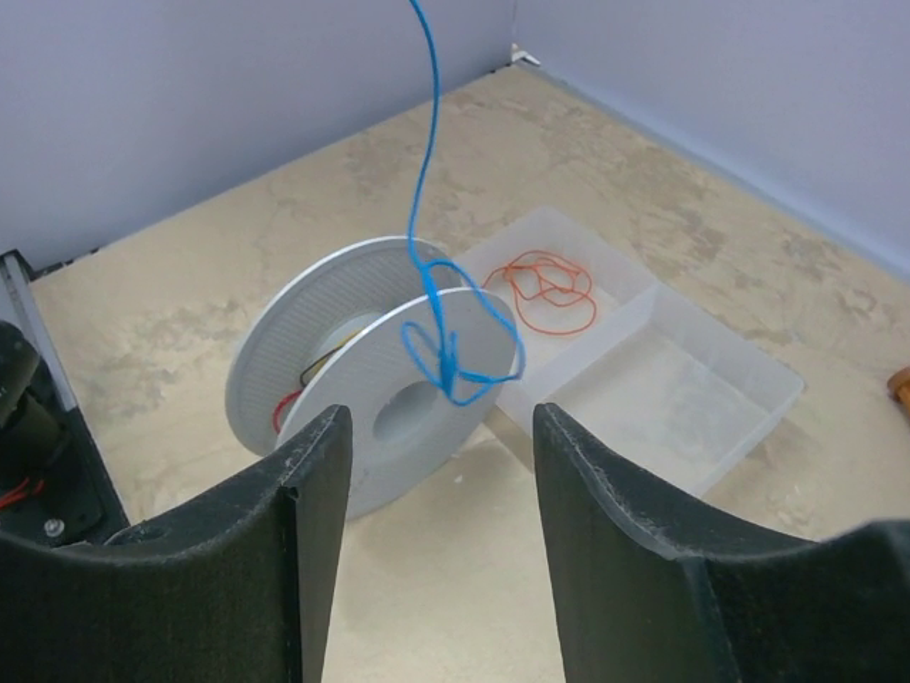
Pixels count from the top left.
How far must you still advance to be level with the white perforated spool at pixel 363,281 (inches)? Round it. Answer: 8
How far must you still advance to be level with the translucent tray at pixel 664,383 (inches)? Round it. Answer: 9
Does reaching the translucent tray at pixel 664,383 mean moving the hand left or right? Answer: right
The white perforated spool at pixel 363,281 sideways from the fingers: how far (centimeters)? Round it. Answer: left by 5
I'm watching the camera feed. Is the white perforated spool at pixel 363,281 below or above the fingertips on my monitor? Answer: above
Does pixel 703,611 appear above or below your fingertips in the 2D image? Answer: below
